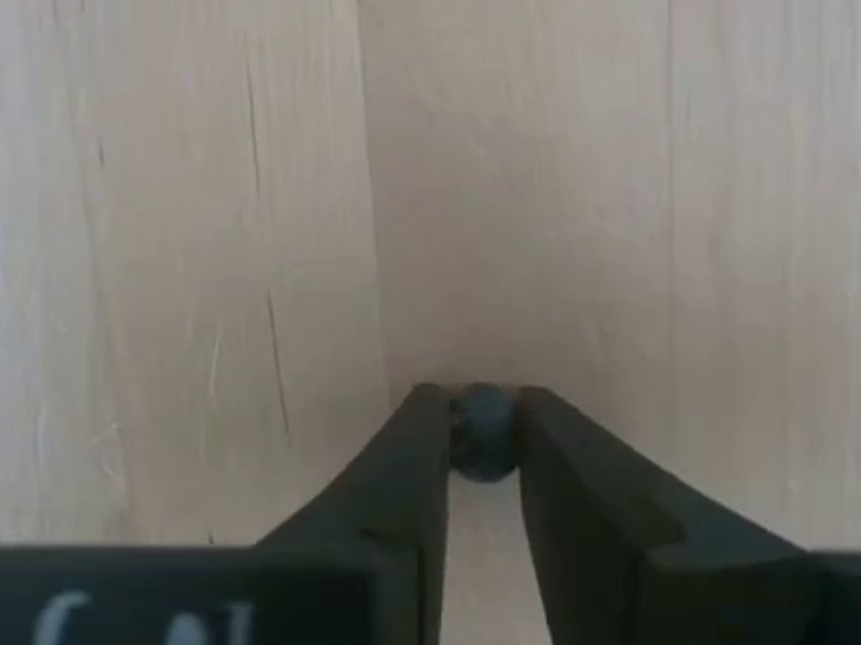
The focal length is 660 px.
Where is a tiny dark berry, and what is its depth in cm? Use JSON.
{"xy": [480, 432], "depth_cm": 9.5}
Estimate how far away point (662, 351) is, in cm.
9.3
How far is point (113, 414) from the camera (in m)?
0.099
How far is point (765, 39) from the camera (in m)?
0.085
